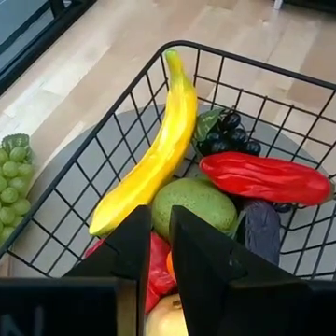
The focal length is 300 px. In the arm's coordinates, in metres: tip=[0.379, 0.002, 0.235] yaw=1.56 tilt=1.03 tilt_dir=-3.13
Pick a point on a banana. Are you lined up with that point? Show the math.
Banana: pixel (152, 153)
Going straight down, the gripper lands at: (154, 323)
Error right in the picture ≈ 0.004 m
Error up in the picture ≈ 0.149 m
Picture right, in the arm's axes = (cos(yaw), sin(yaw)) = (cos(1.56), sin(1.56)) = (0.011, 1.000)
Picture up, in the arm's axes = (-sin(yaw), cos(yaw)) = (-1.000, 0.011)
Move = error right × picture right + error up × picture up = 0.004 × (0.011, 1.000) + 0.149 × (-1.000, 0.011) = (-0.149, 0.006) m
New position = tip + move = (0.379, 0.002) + (-0.149, 0.006) = (0.230, 0.008) m
Length of the move = √((-0.149)² + 0.006²) = 0.149 m
Lined up (within 0.02 m)? 0.149 ≥ 0.02, so no
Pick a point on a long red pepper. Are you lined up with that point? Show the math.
Long red pepper: pixel (265, 177)
Going straight down, the gripper lands at: (154, 323)
Error right in the picture ≈ 0.105 m
Error up in the picture ≈ 0.112 m
Picture right, in the arm's axes = (cos(yaw), sin(yaw)) = (cos(1.56), sin(1.56)) = (0.011, 1.000)
Picture up, in the arm's axes = (-sin(yaw), cos(yaw)) = (-1.000, 0.011)
Move = error right × picture right + error up × picture up = 0.105 × (0.011, 1.000) + 0.112 × (-1.000, 0.011) = (-0.111, 0.106) m
New position = tip + move = (0.379, 0.002) + (-0.111, 0.106) = (0.268, 0.108) m
Length of the move = √((-0.111)² + 0.106²) = 0.153 m
Lined up (within 0.02 m)? 0.153 ≥ 0.02, so no
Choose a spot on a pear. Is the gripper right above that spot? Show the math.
Pear: pixel (194, 202)
Going straight down, the gripper lands at: (154, 323)
Error right in the picture ≈ 0.039 m
Error up in the picture ≈ 0.091 m
Picture right, in the arm's axes = (cos(yaw), sin(yaw)) = (cos(1.56), sin(1.56)) = (0.011, 1.000)
Picture up, in the arm's axes = (-sin(yaw), cos(yaw)) = (-1.000, 0.011)
Move = error right × picture right + error up × picture up = 0.039 × (0.011, 1.000) + 0.091 × (-1.000, 0.011) = (-0.091, 0.040) m
New position = tip + move = (0.379, 0.002) + (-0.091, 0.040) = (0.288, 0.042) m
Length of the move = √((-0.091)² + 0.040²) = 0.099 m
Lined up (within 0.02 m)? 0.099 ≥ 0.02, so no
